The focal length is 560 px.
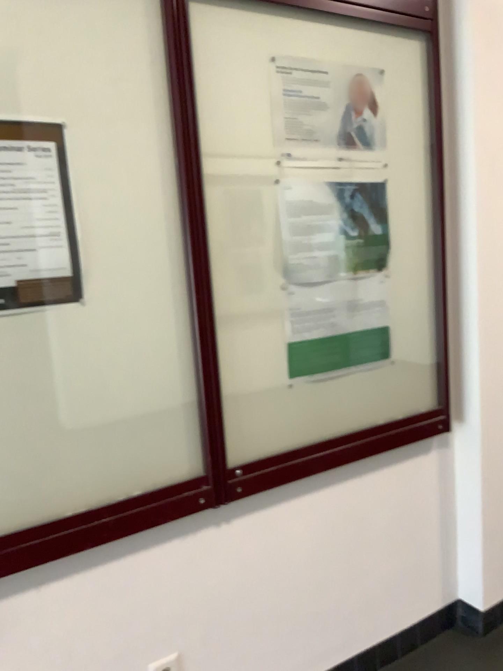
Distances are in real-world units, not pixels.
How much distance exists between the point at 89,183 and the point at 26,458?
653 millimetres

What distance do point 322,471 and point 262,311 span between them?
0.57 metres

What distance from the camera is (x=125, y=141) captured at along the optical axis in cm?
135

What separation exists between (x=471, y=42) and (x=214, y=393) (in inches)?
55.8

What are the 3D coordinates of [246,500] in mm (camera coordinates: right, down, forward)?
(-18, 489, 1651)

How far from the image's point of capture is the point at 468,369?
197cm

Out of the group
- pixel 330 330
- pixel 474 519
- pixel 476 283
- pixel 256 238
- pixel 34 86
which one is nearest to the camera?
pixel 34 86

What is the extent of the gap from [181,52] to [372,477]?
141 cm

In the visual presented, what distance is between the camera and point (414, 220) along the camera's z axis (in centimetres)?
188

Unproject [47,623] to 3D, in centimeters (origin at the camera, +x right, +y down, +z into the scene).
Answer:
(-50, 70, 137)

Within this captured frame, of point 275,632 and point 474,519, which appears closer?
point 275,632

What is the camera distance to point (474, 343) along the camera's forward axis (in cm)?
195

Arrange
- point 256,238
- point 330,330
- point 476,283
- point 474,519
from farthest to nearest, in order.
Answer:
1. point 474,519
2. point 476,283
3. point 330,330
4. point 256,238

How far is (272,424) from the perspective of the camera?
1.65 meters

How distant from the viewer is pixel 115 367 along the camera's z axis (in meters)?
1.39

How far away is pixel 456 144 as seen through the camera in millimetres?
1882

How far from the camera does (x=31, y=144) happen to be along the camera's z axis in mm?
1241

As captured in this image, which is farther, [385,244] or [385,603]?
[385,603]

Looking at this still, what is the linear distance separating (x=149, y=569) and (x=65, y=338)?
2.17ft

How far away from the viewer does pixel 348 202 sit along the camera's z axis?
1.71 metres

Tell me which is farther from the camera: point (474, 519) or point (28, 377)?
point (474, 519)

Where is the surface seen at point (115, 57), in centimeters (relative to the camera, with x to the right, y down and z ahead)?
(-32, -65, 132)

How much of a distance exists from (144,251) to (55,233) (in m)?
0.22
